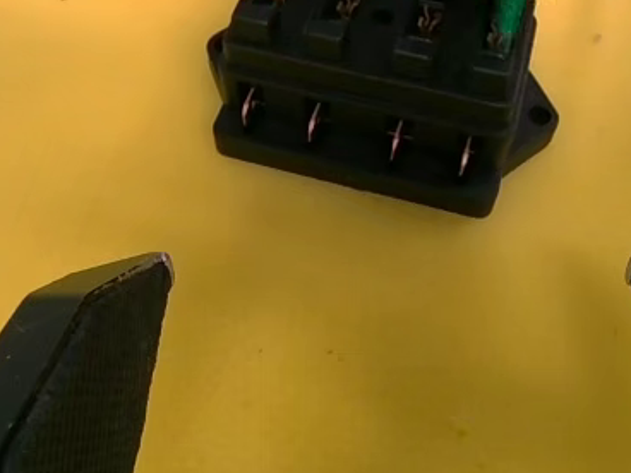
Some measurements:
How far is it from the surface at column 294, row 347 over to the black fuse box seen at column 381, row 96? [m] approximately 0.054 m
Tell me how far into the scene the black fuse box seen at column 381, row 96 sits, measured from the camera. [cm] approximately 13.8 cm
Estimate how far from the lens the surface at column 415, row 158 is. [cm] approximately 14.8 cm
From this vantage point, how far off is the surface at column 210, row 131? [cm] approximately 16.6 cm
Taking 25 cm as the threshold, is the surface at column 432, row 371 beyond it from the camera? no
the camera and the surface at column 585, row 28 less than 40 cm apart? yes
